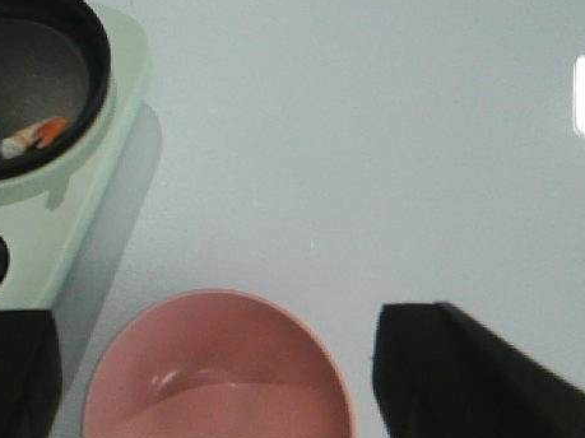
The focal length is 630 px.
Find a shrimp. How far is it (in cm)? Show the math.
Pixel: (38, 134)
Edges: (1, 151), (65, 124)
Apparent size = √((65 - 1)² + (151 - 124)²) = 69 px
Real size ≈ 4.3 cm
Depth = focal length × real size / apparent size = 630 × 4.3 / 69 = 39.3 cm
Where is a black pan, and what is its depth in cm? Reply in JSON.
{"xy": [8, 42], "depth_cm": 44.1}
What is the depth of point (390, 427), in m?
0.097
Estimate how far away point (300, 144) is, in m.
0.475
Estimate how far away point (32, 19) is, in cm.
44.9
